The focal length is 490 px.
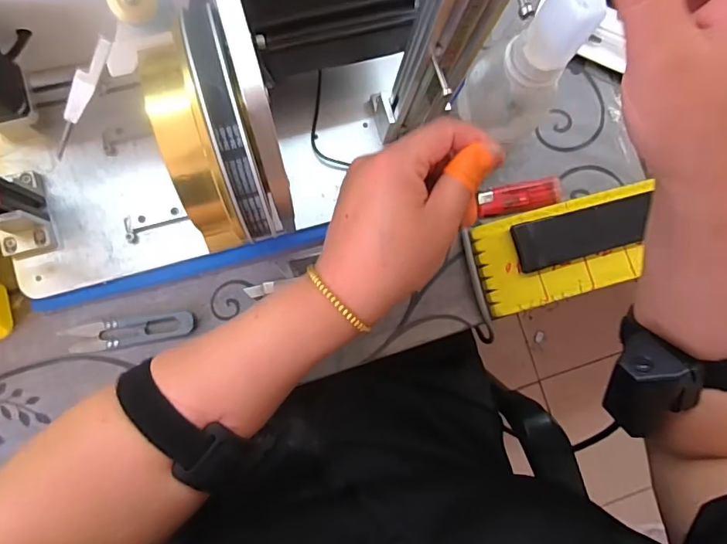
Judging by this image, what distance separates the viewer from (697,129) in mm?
202

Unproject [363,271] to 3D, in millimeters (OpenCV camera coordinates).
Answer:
(0, 0, 261)

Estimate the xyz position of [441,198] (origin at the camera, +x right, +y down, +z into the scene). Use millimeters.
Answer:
(43, -41, 272)

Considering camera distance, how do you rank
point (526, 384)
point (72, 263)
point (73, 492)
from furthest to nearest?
1. point (526, 384)
2. point (72, 263)
3. point (73, 492)

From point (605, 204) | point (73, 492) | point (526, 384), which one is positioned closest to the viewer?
point (73, 492)

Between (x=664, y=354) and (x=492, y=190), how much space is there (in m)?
0.198

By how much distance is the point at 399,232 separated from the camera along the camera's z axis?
0.850 feet

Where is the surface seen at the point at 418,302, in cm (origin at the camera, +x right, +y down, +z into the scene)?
(4.7, 2.6, 41.9)

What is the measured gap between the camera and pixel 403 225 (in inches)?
10.22

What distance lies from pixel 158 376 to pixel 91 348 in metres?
0.161

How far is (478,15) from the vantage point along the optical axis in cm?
25.3

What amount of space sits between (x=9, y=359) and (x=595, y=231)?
490 mm

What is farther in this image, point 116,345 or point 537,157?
point 537,157

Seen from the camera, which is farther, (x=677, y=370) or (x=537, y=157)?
(x=537, y=157)

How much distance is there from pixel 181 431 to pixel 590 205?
36.4 centimetres

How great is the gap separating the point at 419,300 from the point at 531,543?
0.699 feet

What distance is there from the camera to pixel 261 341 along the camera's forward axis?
10.35 inches

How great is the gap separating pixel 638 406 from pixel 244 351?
0.239 metres

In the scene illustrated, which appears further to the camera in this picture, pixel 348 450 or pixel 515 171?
pixel 515 171

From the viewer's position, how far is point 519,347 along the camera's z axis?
3.573ft

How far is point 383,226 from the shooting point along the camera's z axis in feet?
0.849

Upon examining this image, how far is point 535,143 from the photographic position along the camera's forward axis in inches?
17.46

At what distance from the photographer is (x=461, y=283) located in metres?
0.424
